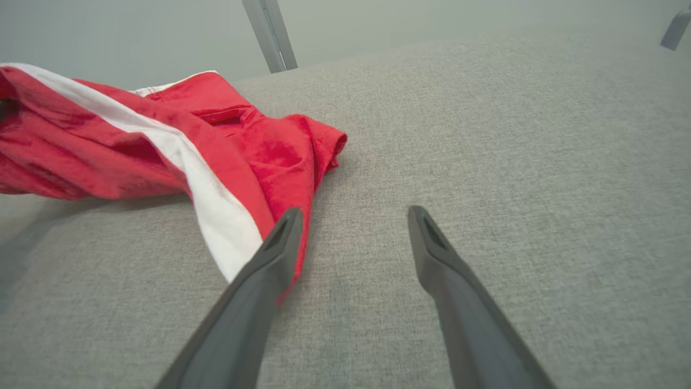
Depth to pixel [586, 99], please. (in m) 0.193 metres
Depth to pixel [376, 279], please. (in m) 0.130 metres
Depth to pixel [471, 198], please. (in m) 0.150 metres
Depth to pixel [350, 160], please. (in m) 0.188 metres
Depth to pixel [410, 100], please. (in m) 0.229 metres
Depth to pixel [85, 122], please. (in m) 0.183 metres
